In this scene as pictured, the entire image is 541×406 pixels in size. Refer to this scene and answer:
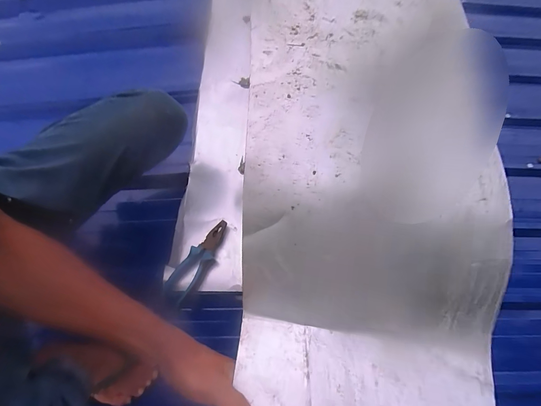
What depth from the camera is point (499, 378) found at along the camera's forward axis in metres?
0.912

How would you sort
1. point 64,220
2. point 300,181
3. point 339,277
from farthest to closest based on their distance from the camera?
1. point 64,220
2. point 339,277
3. point 300,181

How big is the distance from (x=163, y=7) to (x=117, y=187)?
0.822 metres

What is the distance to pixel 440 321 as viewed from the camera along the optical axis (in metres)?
0.345

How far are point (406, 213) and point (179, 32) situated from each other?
91.5 centimetres

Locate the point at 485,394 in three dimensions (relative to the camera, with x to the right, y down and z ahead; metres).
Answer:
(0.246, 0.219, 0.341)

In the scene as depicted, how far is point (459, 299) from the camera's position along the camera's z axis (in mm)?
341

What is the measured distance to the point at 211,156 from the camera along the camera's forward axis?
0.693 metres

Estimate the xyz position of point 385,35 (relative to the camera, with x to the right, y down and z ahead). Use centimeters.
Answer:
(14.8, -21.5, 37.5)

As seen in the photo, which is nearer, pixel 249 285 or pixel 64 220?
pixel 249 285

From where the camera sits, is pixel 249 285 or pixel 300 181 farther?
pixel 249 285

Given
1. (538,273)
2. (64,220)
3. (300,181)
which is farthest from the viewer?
(538,273)

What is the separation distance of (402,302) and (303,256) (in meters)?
0.126

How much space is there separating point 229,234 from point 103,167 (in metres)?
0.272

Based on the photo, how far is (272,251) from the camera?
32.5 centimetres

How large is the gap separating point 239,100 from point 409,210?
550 mm

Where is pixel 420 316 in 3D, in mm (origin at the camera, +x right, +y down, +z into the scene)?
(174, 132, 343)

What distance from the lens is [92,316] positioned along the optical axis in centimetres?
30.6

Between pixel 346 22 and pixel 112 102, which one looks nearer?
pixel 346 22

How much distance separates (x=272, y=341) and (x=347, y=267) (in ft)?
0.420

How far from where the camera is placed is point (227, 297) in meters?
0.577

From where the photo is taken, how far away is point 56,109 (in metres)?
0.840

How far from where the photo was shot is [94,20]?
1.014m
